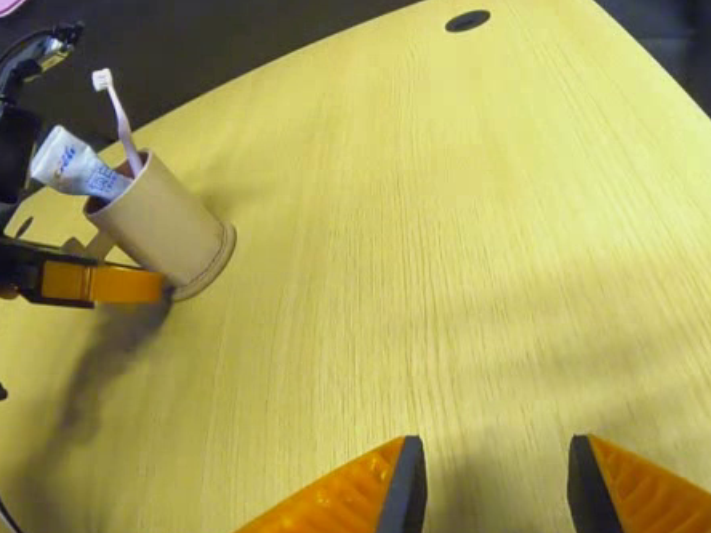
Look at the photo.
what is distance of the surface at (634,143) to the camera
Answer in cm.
The depth is 27.3 centimetres.

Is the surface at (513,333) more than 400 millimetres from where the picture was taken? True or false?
False

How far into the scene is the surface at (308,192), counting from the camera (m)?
Approximately 0.420 metres.

